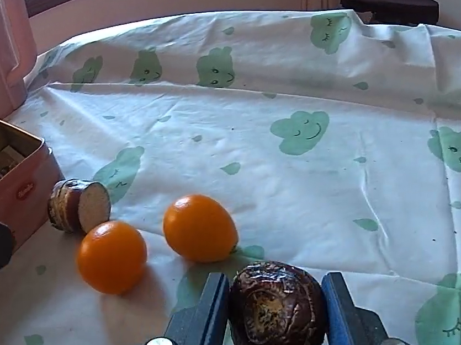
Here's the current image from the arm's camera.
Question: I need the width of the small orange at <199, 228>.
(a) 3.9 centimeters
(b) 6.9 centimeters
Answer: a

Question: Compute the depth of the dark snack at <79, 206> in camera coordinates.
(a) 17.3 centimeters
(b) 11.7 centimeters
Answer: a

